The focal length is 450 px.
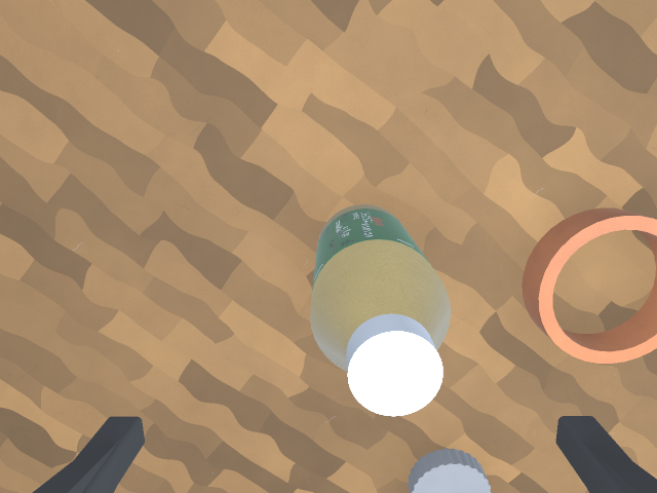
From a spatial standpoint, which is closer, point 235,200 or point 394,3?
point 394,3

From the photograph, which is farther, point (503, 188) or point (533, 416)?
point (533, 416)

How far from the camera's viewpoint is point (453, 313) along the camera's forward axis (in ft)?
0.972

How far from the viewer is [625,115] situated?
0.264m

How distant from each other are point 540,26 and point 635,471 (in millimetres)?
240

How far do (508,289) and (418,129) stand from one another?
0.117 m

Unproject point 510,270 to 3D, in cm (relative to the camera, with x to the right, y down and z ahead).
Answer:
(11.5, 1.5, 28.8)

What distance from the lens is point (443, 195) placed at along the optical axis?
0.906ft

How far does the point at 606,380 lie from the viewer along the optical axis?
0.308 metres

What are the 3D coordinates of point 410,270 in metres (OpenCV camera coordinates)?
(0.031, 0.009, 0.173)

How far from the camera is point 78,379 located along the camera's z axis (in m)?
0.310

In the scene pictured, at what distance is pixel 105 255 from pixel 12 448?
0.166 m

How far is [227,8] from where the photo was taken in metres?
0.250

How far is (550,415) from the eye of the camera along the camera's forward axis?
0.316m

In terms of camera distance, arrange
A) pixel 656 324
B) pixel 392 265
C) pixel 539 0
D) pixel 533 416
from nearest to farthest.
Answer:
pixel 392 265 < pixel 539 0 < pixel 656 324 < pixel 533 416

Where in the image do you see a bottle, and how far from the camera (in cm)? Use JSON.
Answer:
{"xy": [379, 310], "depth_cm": 15.7}

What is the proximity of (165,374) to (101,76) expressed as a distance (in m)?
0.191

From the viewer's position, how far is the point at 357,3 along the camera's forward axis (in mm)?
249

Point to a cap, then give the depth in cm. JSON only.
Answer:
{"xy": [448, 473], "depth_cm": 31.1}
